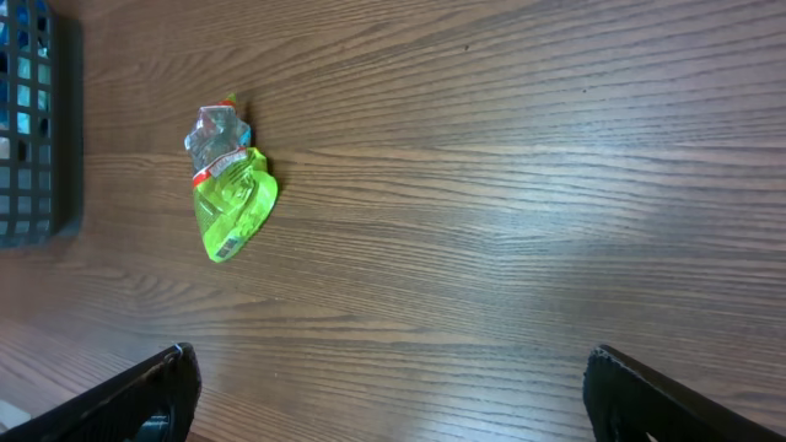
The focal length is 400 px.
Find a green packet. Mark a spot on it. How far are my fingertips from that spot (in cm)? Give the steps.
Where the fingertips would meet: at (388, 365), depth ≈ 9.5 cm
Green packet: at (236, 188), depth ≈ 40.3 cm
Ahead = object depth - fingertip depth = 40.3 - 9.5 = 30.8 cm
Right of the fingertips ≈ -15.5 cm
Down from the fingertips ≈ -6.6 cm
Distance = √(ahead² + right² + down²) = √(30.8² + (-15.5)² + (-6.6)²) = 35.1 cm
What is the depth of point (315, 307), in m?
0.414
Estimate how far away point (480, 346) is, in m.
0.341
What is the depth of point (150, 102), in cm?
52.8
